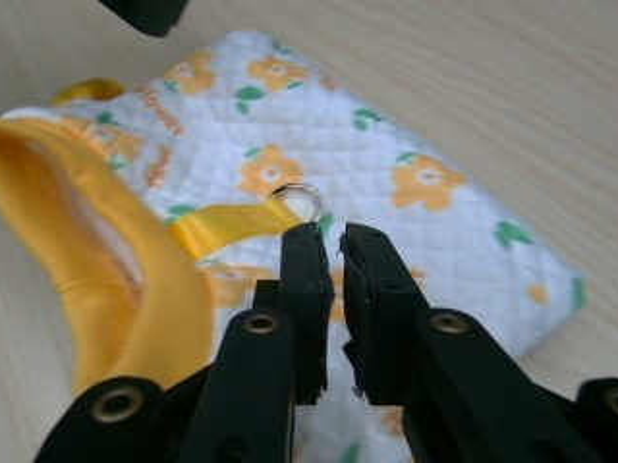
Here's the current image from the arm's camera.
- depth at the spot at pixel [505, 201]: 0.212 metres
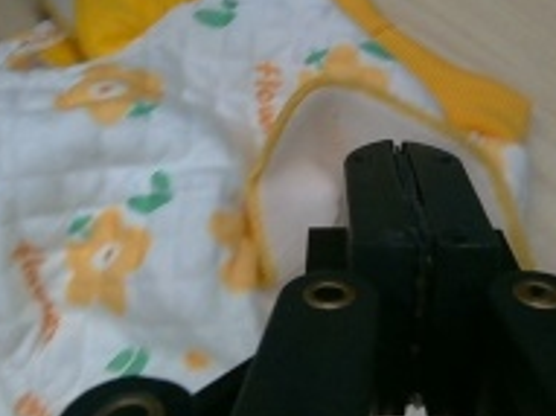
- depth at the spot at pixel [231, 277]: 0.162 metres
